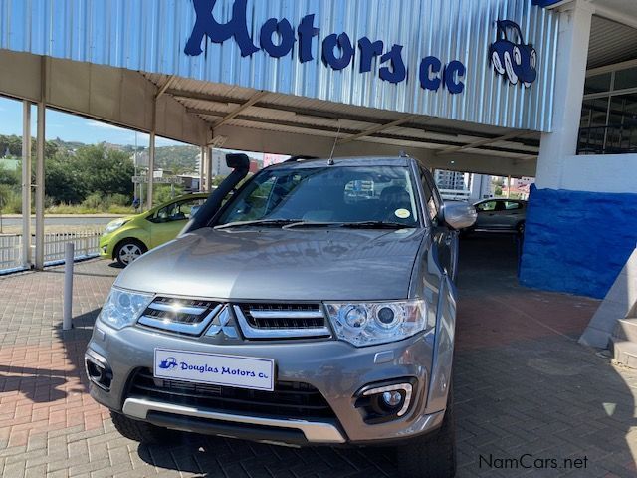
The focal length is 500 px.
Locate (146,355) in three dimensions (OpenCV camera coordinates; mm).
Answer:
(-777, 525, 2244)

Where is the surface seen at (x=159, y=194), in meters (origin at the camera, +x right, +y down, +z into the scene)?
(-7.62, -2.13, 23.80)

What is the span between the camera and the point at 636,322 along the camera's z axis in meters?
4.89

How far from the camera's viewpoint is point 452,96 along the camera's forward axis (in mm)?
8672

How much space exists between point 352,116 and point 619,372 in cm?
1187

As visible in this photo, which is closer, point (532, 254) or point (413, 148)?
point (532, 254)

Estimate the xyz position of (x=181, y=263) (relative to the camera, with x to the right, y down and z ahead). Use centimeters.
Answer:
(-70, 13, 255)

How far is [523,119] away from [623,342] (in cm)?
548

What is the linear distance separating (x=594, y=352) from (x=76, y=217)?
81.1 ft

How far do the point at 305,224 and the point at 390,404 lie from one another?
4.88 ft

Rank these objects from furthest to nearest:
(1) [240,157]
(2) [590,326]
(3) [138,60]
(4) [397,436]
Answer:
1. (3) [138,60]
2. (2) [590,326]
3. (1) [240,157]
4. (4) [397,436]

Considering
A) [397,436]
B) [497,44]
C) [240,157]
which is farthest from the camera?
[497,44]

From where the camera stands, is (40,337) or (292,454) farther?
(40,337)

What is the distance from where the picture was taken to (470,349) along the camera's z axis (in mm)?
5066

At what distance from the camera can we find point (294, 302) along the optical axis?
2.17 metres

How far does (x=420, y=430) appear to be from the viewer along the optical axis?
84.5 inches

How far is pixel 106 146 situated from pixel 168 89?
20.5 feet

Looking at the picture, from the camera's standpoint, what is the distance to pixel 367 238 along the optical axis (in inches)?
114

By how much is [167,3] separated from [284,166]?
376 cm

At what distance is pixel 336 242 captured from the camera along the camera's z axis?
280cm

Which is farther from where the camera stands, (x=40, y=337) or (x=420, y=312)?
(x=40, y=337)

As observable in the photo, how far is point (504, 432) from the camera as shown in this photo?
10.6 feet

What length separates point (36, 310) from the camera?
20.0ft
